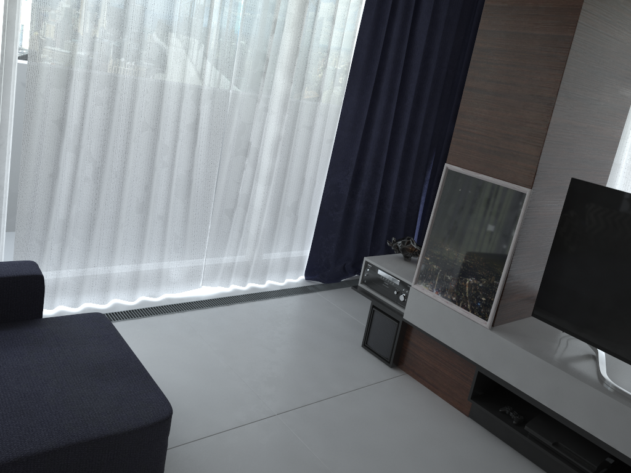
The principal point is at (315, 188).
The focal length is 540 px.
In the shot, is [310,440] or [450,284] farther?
[450,284]

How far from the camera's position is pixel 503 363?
2.55 m

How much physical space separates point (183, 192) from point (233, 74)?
78cm

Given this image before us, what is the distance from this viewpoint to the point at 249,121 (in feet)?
11.2

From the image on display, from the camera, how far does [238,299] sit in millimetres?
3602

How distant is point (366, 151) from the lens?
4.14 m

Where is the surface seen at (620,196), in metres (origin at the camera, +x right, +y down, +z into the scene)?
(1.32, 0.04, 2.35)

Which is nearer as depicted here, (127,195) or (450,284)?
(450,284)

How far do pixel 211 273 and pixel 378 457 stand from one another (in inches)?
66.6

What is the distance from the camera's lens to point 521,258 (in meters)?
2.64

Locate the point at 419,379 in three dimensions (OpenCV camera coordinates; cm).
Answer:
(58, 106, 300)

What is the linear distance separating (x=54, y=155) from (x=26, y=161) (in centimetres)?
13

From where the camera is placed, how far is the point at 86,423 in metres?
1.77

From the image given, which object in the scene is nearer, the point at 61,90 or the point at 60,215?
the point at 61,90

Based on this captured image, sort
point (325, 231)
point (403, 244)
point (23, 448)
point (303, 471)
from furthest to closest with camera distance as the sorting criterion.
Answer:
point (325, 231), point (403, 244), point (303, 471), point (23, 448)

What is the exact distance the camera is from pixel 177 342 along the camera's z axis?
2.94 metres

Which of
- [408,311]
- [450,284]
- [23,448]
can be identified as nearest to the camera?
[23,448]

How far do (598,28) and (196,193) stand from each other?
235 centimetres

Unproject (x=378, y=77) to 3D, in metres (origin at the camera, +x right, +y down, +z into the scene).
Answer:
(0.47, -0.82, 4.04)

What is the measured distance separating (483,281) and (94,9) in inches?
92.3

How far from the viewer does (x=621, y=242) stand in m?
2.35

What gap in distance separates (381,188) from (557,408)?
2332 mm

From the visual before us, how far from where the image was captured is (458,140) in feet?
9.25
